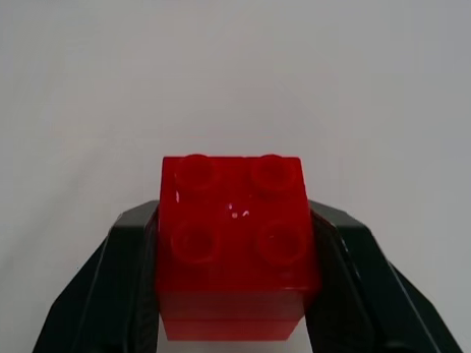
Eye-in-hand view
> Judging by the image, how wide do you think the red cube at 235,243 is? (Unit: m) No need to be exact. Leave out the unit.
0.03
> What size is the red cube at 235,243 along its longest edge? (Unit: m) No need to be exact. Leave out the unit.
0.04
